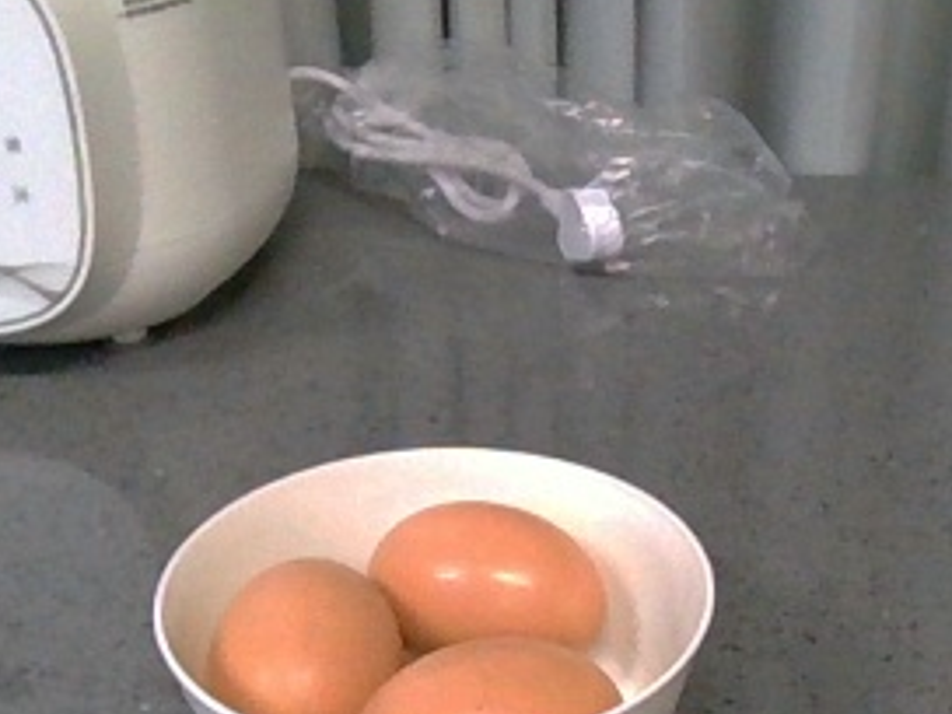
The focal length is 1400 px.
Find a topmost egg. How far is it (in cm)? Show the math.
Location: (467, 568)
Edge pixels: (369, 572), (600, 576)
Apparent size = √((600 − 369)² + (576 − 572)²) = 231 px
Real size ≈ 5.4 cm
Distance from the camera = focal length × real size ÷ apparent size = 1400 × 5.4 ÷ 231 = 32.7 cm
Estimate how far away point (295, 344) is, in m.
0.53
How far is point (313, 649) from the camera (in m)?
0.29
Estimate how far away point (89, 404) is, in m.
0.49
